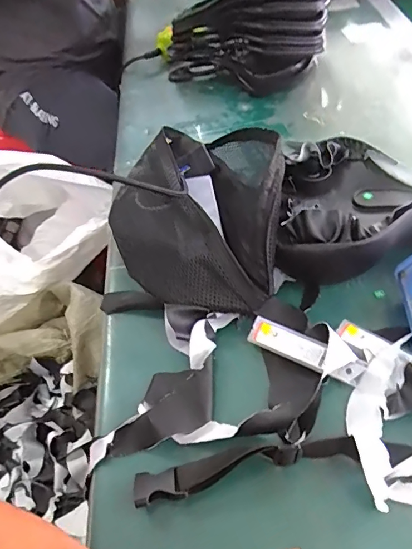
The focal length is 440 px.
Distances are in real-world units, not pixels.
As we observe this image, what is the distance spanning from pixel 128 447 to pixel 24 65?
42.36 inches

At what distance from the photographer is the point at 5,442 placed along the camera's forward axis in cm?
81.5

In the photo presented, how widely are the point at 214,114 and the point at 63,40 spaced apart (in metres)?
0.524

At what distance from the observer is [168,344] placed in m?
0.427

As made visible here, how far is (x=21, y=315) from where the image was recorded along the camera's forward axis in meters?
0.913

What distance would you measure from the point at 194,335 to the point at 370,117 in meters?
0.452

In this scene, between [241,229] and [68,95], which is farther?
[68,95]

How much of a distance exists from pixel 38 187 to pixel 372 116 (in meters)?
0.671

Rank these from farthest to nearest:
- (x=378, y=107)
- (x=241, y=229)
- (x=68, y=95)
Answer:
(x=68, y=95) → (x=378, y=107) → (x=241, y=229)

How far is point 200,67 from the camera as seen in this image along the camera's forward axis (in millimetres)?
838

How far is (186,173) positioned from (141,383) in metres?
0.252

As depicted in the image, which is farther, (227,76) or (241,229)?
(227,76)

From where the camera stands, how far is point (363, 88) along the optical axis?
2.295ft

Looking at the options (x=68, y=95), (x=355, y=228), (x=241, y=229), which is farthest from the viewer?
(x=68, y=95)

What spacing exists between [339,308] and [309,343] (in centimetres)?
8.8

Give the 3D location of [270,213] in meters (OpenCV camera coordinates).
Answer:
(0.060, -0.054, 0.415)

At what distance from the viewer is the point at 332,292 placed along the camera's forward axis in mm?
450

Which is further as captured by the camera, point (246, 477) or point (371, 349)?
point (371, 349)

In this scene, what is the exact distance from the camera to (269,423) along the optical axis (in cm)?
34.5

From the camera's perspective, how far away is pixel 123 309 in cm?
46.3

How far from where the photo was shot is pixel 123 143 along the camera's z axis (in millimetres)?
719

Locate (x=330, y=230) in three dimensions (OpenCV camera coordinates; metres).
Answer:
(0.118, -0.040, 0.418)

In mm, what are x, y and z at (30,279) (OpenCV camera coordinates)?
(-324, 13, 848)
